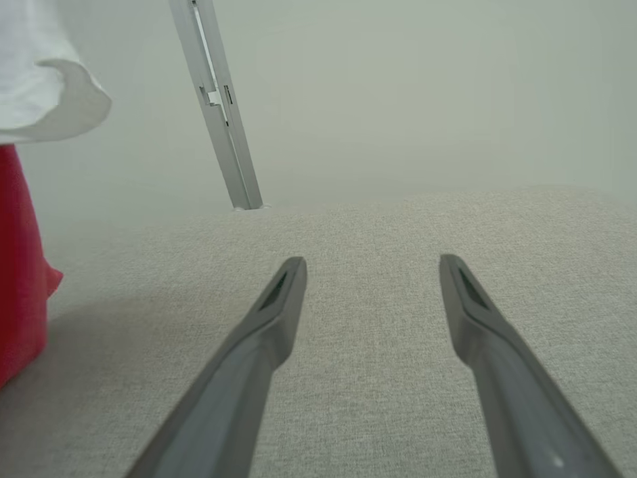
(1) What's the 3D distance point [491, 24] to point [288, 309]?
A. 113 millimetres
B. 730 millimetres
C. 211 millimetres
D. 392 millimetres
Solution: B
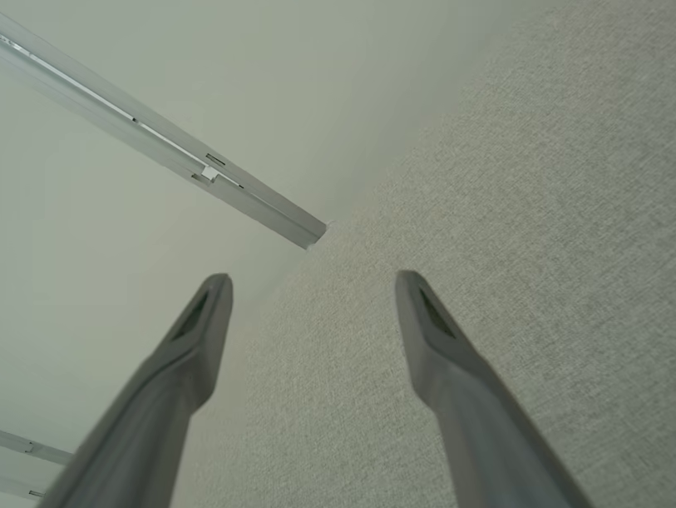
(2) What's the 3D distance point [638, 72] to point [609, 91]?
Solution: 15 millimetres.
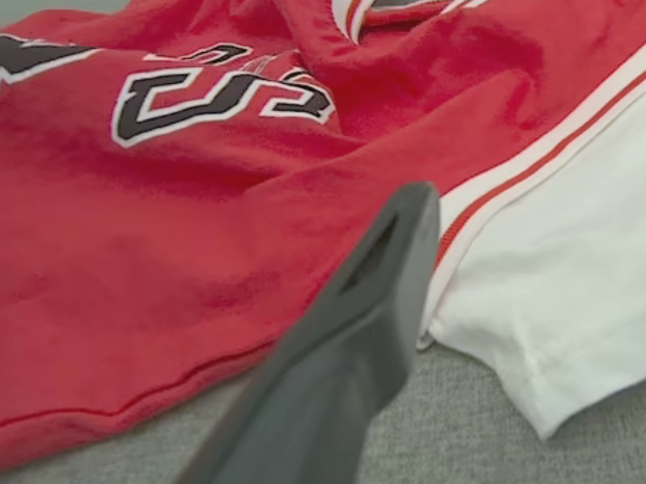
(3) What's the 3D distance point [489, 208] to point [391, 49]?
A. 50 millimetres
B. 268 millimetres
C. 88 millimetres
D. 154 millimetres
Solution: C
